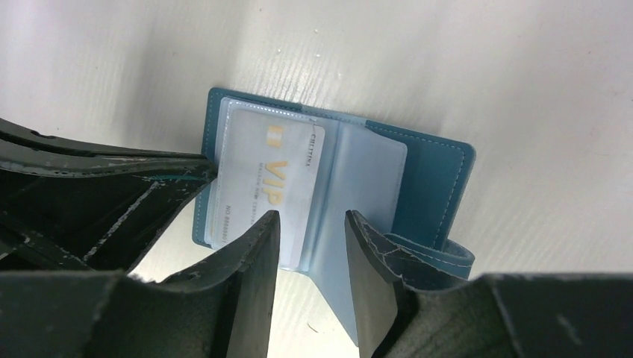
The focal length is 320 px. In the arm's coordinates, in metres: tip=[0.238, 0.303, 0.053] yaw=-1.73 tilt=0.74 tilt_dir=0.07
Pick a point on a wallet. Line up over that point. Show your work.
Wallet: at (315, 163)
Going straight down, the gripper lands at: (324, 200)
Offset right in the picture ≈ -0.004 m
Offset up in the picture ≈ 0.021 m
Picture right, in the arm's axes = (cos(yaw), sin(yaw)) = (cos(-1.73), sin(-1.73)) = (-0.159, -0.987)
Picture up, in the arm's axes = (-sin(yaw), cos(yaw)) = (0.987, -0.159)
Move = offset right × picture right + offset up × picture up = -0.004 × (-0.159, -0.987) + 0.021 × (0.987, -0.159) = (0.021, 0.001) m
Goal = tip + move = (0.238, 0.303) + (0.021, 0.001) = (0.259, 0.304) m
Length of the move = √(0.021² + 0.001²) = 0.021 m
Lined up before moving (within 0.02 m)? 0.021 ≥ 0.02, so no
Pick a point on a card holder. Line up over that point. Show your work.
Card holder: at (403, 188)
Going straight down, the gripper lands at: (324, 200)
Offset right in the picture ≈ 0.043 m
Offset up in the picture ≈ 0.008 m
Picture right, in the arm's axes = (cos(yaw), sin(yaw)) = (cos(-1.73), sin(-1.73)) = (-0.159, -0.987)
Picture up, in the arm's axes = (-sin(yaw), cos(yaw)) = (0.987, -0.159)
Move = offset right × picture right + offset up × picture up = 0.043 × (-0.159, -0.987) + 0.008 × (0.987, -0.159) = (0.001, -0.044) m
Goal = tip + move = (0.238, 0.303) + (0.001, -0.044) = (0.239, 0.259) m
Length of the move = √(0.001² + (-0.044)²) = 0.044 m
Lined up before moving (within 0.02 m)? 0.044 ≥ 0.02, so no
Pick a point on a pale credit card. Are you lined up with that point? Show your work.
Pale credit card: at (273, 145)
Going straight down, the gripper lands at: (324, 200)
Offset right in the picture ≈ -0.028 m
Offset up in the picture ≈ 0.031 m
Picture right, in the arm's axes = (cos(yaw), sin(yaw)) = (cos(-1.73), sin(-1.73)) = (-0.159, -0.987)
Picture up, in the arm's axes = (-sin(yaw), cos(yaw)) = (0.987, -0.159)
Move = offset right × picture right + offset up × picture up = -0.028 × (-0.159, -0.987) + 0.031 × (0.987, -0.159) = (0.035, 0.023) m
Goal = tip + move = (0.238, 0.303) + (0.035, 0.023) = (0.273, 0.326) m
Length of the move = √(0.035² + 0.023²) = 0.042 m
Lined up (within 0.02 m)? 0.042 ≥ 0.02, so no
